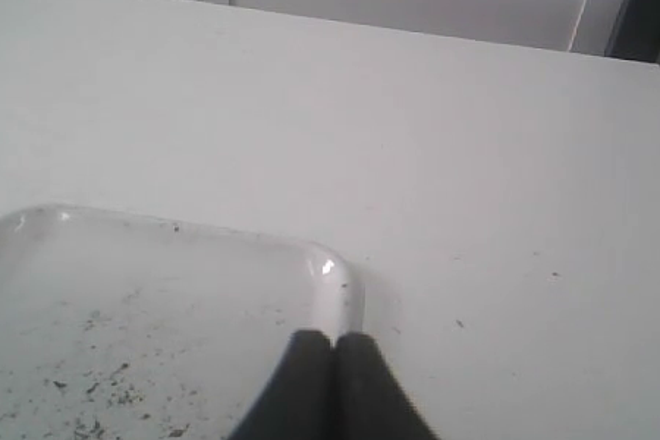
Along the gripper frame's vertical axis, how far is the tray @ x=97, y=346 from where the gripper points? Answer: The up/down offset of the tray @ x=97, y=346 from the tool axis, in the gripper's own frame, is 4.3 in down.
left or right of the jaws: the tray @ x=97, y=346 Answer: Horizontally, the tray @ x=97, y=346 is offset from the gripper to the left.
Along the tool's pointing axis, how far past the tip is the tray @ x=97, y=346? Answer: In the gripper's forward direction, the gap from the tips to the tray @ x=97, y=346 measures 7.3 in.
